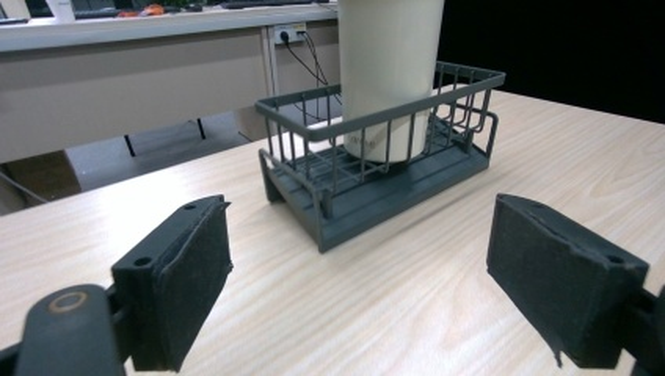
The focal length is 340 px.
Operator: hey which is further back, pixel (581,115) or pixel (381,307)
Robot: pixel (581,115)
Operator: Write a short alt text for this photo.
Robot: A robot gripper's two dark jaws reach toward a grey wire rack holding a pale cylindrical container on a wooden table.
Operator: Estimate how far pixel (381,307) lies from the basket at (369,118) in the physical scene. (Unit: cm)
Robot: ~13.8cm
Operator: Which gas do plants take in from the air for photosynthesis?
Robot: Carbon dioxide
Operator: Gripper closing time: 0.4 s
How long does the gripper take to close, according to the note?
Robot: The gripper takes 0.4 s to close.
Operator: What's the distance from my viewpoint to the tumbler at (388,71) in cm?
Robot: ~26.6cm
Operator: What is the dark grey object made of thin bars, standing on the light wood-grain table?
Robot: It is a wire basket or rack with a solid tray beneath it.
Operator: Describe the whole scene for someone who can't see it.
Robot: A light wood-grain table holds a dark wire rack with a tall off-white container standing in it, and two black gripper jaws enter from the left and right. Behind it is another desk with a power socket and cables, and the upper right of the background is black.
